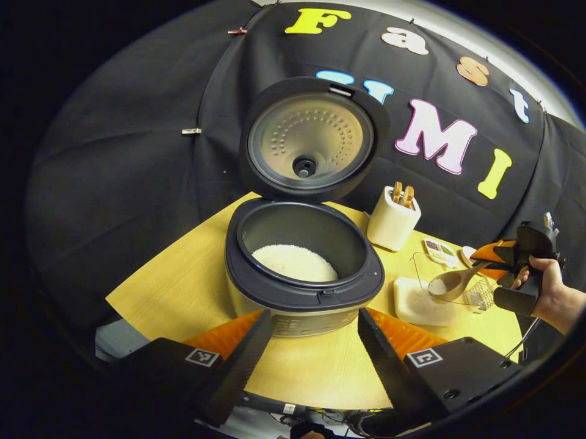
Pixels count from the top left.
Question: Compute the depth of the surface at (324, 237) in camera coordinates. [millimeters] A rough figure will do.
Answer: About 378mm

Question: Compute the depth of the surface at (220, 258) in camera coordinates. [millimeters] A rough figure will do.
Answer: About 401mm

Question: Compute the depth of the surface at (431, 313) in camera coordinates. [millimeters] A rough figure will do.
Answer: About 302mm

Question: Compute the depth of the surface at (257, 171) in camera coordinates. [millimeters] A rough figure will do.
Answer: About 318mm

Question: Compute the depth of the surface at (176, 195) in camera coordinates. [millimeters] A rough figure will do.
Answer: About 797mm

Question: Compute the depth of the surface at (159, 246) in camera coordinates. [millimeters] A rough figure will do.
Answer: About 767mm

Question: From this vantage point, how far off is the surface at (364, 222) in millimeters? A rough figure will do.
Answer: About 683mm

